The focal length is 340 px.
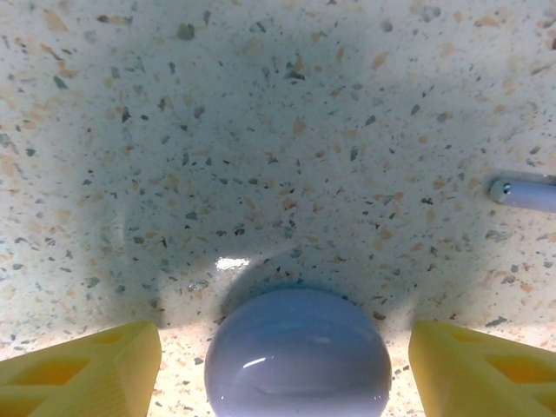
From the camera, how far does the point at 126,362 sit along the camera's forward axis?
0.247ft

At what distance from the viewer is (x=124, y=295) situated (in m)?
0.096

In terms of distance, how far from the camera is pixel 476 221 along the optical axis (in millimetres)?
85

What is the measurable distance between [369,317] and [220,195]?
0.166ft

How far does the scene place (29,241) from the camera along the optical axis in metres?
0.090

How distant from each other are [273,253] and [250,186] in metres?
0.019

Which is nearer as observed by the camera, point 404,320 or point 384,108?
point 384,108

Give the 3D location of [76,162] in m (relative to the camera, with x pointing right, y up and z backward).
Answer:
(-0.049, 0.012, -0.081)

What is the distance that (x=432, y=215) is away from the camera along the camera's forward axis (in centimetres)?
8.4

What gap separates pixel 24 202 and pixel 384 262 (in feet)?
0.309

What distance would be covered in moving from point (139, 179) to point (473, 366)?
83mm

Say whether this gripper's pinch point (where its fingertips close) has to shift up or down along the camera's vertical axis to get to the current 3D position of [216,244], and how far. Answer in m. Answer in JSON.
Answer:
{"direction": "up", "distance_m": 0.026}

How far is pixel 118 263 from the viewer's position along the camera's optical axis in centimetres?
9.2

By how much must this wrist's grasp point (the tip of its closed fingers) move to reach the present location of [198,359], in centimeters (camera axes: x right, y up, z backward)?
(-2.6, -1.1, -1.1)

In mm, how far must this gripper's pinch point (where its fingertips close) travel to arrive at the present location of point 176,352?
35

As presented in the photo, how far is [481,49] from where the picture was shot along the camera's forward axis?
0.230ft

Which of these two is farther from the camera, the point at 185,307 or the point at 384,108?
the point at 185,307

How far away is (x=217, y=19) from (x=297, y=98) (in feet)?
0.075

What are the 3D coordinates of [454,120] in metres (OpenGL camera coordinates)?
(0.039, 0.021, -0.076)

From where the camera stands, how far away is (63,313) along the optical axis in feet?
0.325

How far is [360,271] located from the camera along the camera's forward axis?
9.1 centimetres

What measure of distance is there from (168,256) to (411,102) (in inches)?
2.79

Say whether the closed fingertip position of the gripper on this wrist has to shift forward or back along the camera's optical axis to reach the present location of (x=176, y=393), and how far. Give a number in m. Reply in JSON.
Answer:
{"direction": "forward", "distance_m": 0.017}

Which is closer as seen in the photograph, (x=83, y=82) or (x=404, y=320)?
(x=83, y=82)

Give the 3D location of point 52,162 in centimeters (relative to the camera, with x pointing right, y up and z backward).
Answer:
(-5.5, 1.2, -8.2)
